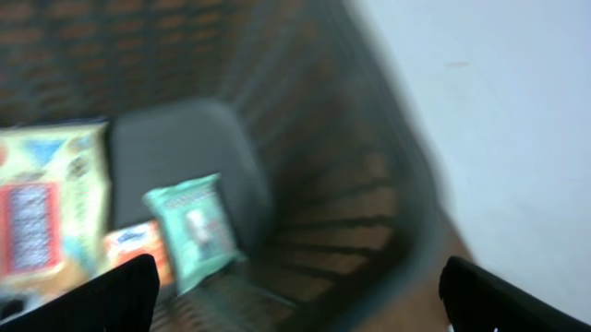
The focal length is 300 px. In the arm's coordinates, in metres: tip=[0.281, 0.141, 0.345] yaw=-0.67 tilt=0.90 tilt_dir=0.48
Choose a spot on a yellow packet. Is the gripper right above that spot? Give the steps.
Yellow packet: at (51, 203)
Where the gripper would land: (177, 271)
Error right in the picture ~ -0.130 m
Error up in the picture ~ 0.063 m
Picture right, in the arm's axes = (cos(yaw), sin(yaw)) = (cos(-0.67), sin(-0.67)) = (0.784, -0.621)
Picture up, in the arm's axes = (-sin(yaw), cos(yaw)) = (0.621, 0.784)
Move = error right * picture right + error up * picture up = -0.130 * (0.784, -0.621) + 0.063 * (0.621, 0.784) = (-0.063, 0.130) m
Goal = tip + move = (0.281, 0.141) + (-0.063, 0.130) = (0.218, 0.271) m
Length of the move = sqrt((-0.063)**2 + 0.130**2) = 0.144 m
Lined up (within 0.02 m)? 0.144 >= 0.02, so no
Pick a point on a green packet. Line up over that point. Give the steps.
Green packet: at (196, 231)
Where the gripper would land: (177, 271)
Error right in the picture ~ 0.016 m
Error up in the picture ~ 0.048 m
Picture right, in the arm's axes = (cos(yaw), sin(yaw)) = (cos(-0.67), sin(-0.67)) = (0.784, -0.621)
Picture up, in the arm's axes = (-sin(yaw), cos(yaw)) = (0.621, 0.784)
Move = error right * picture right + error up * picture up = 0.016 * (0.784, -0.621) + 0.048 * (0.621, 0.784) = (0.042, 0.028) m
Goal = tip + move = (0.281, 0.141) + (0.042, 0.028) = (0.323, 0.169) m
Length of the move = sqrt(0.042**2 + 0.028**2) = 0.050 m
Lined up before moving (within 0.02 m)? 0.050 >= 0.02, so no
